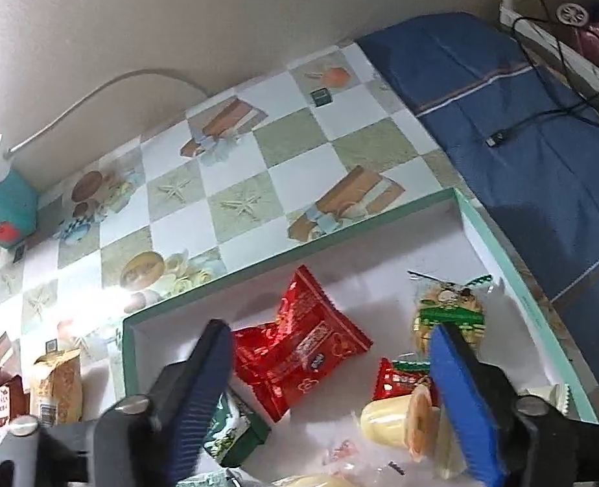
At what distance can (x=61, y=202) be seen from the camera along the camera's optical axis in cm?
45.7

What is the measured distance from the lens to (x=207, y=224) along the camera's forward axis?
371 millimetres

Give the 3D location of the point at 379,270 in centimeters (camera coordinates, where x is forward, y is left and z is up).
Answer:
(30.2, -6.1, -2.1)

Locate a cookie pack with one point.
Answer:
(448, 312)

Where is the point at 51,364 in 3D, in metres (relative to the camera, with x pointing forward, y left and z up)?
(0.301, 0.227, -0.112)

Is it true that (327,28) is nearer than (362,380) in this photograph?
No

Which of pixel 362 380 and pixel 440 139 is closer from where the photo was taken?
pixel 362 380

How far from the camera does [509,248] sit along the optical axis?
283 millimetres

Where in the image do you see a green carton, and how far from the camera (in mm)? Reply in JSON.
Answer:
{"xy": [234, 433], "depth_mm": 241}

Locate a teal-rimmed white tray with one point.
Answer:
[477,212]

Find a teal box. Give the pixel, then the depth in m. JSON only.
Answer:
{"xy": [0, 212], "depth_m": 0.391}

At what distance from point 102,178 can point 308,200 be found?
27.4cm

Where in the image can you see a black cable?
(535, 118)

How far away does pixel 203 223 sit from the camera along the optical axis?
1.223 ft

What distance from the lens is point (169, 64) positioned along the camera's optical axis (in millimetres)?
421

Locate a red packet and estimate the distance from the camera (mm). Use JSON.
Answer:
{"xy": [302, 348], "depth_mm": 251}

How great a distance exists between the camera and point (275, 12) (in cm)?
41.3

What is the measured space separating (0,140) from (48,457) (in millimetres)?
454

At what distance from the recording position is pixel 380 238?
307 millimetres

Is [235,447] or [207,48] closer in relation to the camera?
[235,447]

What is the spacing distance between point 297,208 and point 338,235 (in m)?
0.065

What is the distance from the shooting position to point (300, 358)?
0.249 m

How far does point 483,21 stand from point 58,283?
628 millimetres
